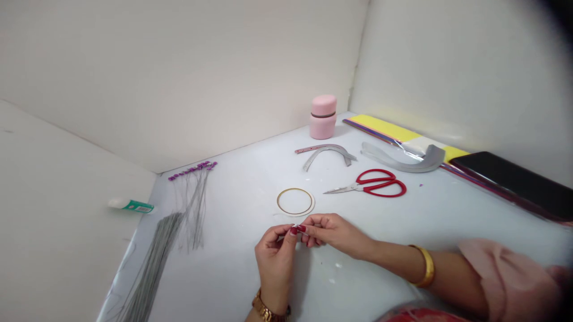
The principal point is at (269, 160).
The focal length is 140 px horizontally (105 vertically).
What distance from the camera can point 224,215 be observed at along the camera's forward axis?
34.3cm

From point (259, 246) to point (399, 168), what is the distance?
38.7 cm

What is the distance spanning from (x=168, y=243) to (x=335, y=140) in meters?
0.577

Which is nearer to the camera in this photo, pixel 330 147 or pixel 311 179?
pixel 311 179

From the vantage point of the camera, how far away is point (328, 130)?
44.7cm

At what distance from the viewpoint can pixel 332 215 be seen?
24.3 centimetres

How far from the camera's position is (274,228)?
24.3 centimetres

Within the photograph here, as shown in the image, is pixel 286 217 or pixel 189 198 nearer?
pixel 286 217

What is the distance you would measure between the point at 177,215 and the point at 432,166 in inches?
25.61

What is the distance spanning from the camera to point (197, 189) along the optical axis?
42.1cm

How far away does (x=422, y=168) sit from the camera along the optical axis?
0.329 meters

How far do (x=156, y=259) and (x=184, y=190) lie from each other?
0.209 meters

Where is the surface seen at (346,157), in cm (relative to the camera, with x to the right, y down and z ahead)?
(21.7, -1.2, 39.1)

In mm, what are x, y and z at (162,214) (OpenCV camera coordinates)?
(-289, 193, 377)

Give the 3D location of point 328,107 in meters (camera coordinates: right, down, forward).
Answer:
(0.163, -0.195, 0.381)

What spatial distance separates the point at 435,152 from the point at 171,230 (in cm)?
68.7

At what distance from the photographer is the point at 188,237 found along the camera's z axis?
31.9cm

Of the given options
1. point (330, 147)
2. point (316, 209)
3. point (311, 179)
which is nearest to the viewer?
point (316, 209)

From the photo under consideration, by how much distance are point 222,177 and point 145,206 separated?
0.212 m

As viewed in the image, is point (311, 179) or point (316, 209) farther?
point (311, 179)

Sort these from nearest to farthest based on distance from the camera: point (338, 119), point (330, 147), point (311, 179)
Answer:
1. point (311, 179)
2. point (330, 147)
3. point (338, 119)

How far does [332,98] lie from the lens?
14.50 inches

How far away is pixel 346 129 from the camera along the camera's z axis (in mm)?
484
